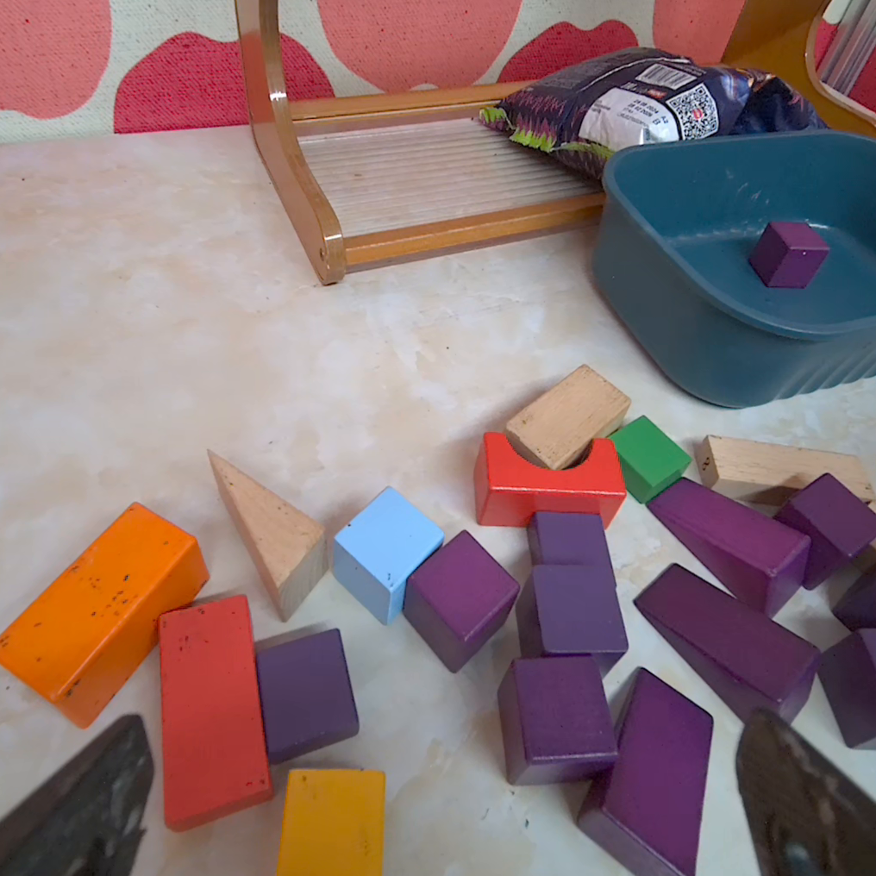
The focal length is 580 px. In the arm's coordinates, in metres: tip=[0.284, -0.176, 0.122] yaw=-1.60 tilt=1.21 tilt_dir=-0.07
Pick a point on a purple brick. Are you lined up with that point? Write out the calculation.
Purple brick: at (646, 799)
Going straight down, the gripper lands at: (399, 848)
Gap right in the image ≈ 0.073 m
Gap up in the image ≈ 0.009 m
Image right, in the arm's axes = (cos(yaw), sin(yaw)) = (cos(-1.60), sin(-1.60)) = (-0.029, -1.000)
Image up, in the arm's axes = (-sin(yaw), cos(yaw)) = (1.000, -0.029)
Move = gap right * image right + gap up * image up = 0.073 * (-0.029, -1.000) + 0.009 * (1.000, -0.029) = (0.007, -0.073) m
Target = tip + move = (0.284, -0.176) + (0.007, -0.073) = (0.291, -0.249) m
Length of the move = sqrt(0.007^2 + (-0.073)^2) = 0.073 m
Lined up (within 0.02 m)? 0.073 >= 0.02, so no
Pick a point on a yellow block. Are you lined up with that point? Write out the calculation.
Yellow block: at (329, 871)
Going straight down, the gripper lands at: (399, 848)
Gap right in the image ≈ -0.020 m
Gap up in the image ≈ -0.008 m
Image right, in the arm's axes = (cos(yaw), sin(yaw)) = (cos(-1.60), sin(-1.60)) = (-0.029, -1.000)
Image up, in the arm's axes = (-sin(yaw), cos(yaw)) = (1.000, -0.029)
Move = gap right * image right + gap up * image up = -0.020 * (-0.029, -1.000) + (-0.008) * (1.000, -0.029) = (-0.007, 0.020) m
Target = tip + move = (0.284, -0.176) + (-0.007, 0.020) = (0.277, -0.156) m
Length of the move = sqrt((-0.007)^2 + 0.020^2) = 0.021 m
Lined up (within 0.02 m)? 0.021 >= 0.02, so no
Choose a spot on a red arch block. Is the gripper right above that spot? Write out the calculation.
Red arch block: at (519, 487)
Going straight down, the gripper lands at: (399, 848)
Gap right in the image ≈ 0.042 m
Gap up in the image ≈ 0.108 m
Image right, in the arm's axes = (cos(yaw), sin(yaw)) = (cos(-1.60), sin(-1.60)) = (-0.029, -1.000)
Image up, in the arm's axes = (-sin(yaw), cos(yaw)) = (1.000, -0.029)
Move = gap right * image right + gap up * image up = 0.042 * (-0.029, -1.000) + 0.108 * (1.000, -0.029) = (0.107, -0.045) m
Target = tip + move = (0.284, -0.176) + (0.107, -0.045) = (0.391, -0.221) m
Length of the move = sqrt(0.107^2 + (-0.045)^2) = 0.116 m
Lined up (within 0.02 m)? 0.116 >= 0.02, so no
